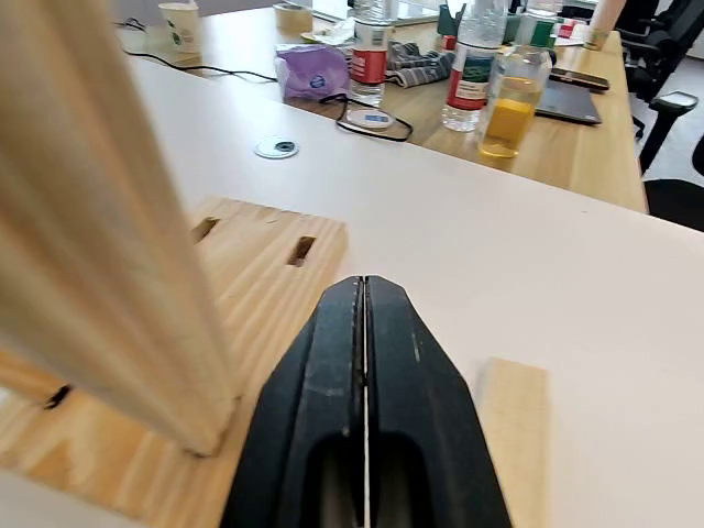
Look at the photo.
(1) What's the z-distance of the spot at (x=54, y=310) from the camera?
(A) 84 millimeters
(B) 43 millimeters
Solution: (A)
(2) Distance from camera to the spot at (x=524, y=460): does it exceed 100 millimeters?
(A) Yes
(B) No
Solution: (A)
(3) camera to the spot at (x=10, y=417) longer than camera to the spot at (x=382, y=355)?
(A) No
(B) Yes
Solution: (B)
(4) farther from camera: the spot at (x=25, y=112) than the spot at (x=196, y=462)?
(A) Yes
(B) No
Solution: (B)
